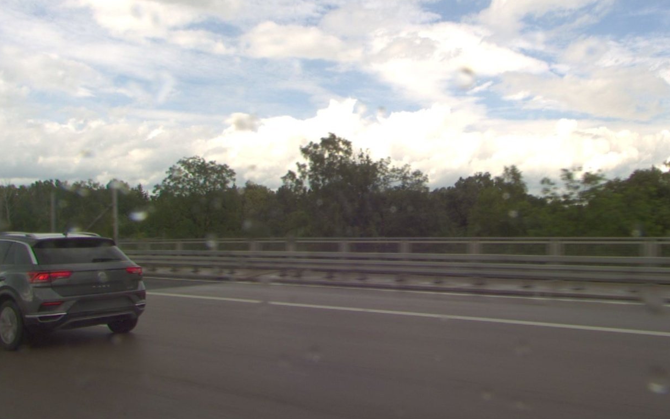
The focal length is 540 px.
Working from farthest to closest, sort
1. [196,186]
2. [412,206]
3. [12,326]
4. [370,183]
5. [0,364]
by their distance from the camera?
1. [196,186]
2. [412,206]
3. [370,183]
4. [12,326]
5. [0,364]

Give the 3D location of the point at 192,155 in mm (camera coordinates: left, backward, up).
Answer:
(19030, -74861, 6917)

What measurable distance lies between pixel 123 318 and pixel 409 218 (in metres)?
62.0

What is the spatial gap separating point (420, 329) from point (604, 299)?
607 centimetres

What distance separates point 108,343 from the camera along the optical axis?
7.24 meters

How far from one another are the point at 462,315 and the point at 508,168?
1924 inches

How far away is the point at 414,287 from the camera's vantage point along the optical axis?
1543cm

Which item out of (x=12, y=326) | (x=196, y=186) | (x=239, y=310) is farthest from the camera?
(x=196, y=186)

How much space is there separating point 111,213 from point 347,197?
32267 millimetres

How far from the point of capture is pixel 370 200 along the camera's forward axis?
2381 inches

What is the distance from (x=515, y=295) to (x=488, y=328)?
5.42m

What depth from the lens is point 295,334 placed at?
27.1 feet

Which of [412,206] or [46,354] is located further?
[412,206]

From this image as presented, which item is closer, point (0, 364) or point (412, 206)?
point (0, 364)

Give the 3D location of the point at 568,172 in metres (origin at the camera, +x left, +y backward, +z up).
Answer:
(-17.50, -39.26, 2.66)

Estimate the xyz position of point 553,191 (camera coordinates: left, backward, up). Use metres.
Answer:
(-16.79, -40.32, 1.35)

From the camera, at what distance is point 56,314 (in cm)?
690

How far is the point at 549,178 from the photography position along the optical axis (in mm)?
40796

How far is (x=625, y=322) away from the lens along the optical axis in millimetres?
8924

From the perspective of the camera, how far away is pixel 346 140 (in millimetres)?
62280

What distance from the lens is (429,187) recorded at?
67599mm

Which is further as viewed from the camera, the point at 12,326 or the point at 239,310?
the point at 239,310

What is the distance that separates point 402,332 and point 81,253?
4.59 meters
